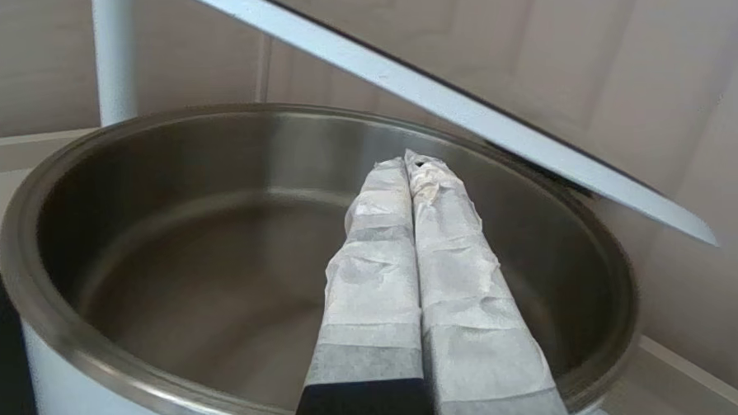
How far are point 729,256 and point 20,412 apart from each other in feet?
1.408

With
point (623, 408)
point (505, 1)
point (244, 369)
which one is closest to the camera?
point (244, 369)

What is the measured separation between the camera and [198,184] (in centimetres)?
40.9

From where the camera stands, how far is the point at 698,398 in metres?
0.355

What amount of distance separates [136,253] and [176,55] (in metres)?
0.348

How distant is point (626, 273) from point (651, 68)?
17.1cm

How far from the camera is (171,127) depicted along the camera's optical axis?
0.378 meters

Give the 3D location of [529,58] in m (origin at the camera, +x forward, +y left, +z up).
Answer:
(0.435, -0.133, 0.123)

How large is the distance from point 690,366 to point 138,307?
0.373 metres

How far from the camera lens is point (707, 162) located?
1.146ft

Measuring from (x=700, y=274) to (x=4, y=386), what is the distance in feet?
1.420

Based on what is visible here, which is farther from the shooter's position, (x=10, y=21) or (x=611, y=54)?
(x=10, y=21)

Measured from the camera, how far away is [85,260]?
1.046ft

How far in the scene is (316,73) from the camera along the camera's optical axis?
642 millimetres

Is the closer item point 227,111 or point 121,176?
point 121,176

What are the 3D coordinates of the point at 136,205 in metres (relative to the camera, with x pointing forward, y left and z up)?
(0.365, 0.161, 0.001)

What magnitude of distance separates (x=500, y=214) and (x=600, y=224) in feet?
0.265

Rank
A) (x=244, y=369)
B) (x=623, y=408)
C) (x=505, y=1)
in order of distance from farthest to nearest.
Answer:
1. (x=505, y=1)
2. (x=623, y=408)
3. (x=244, y=369)

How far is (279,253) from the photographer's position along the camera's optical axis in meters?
0.403

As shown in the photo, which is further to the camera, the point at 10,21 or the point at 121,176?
the point at 10,21

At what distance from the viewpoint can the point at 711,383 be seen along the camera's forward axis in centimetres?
35.6

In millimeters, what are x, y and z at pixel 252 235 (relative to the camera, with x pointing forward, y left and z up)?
(411, 90, -22)

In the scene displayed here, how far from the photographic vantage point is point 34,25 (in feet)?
1.692
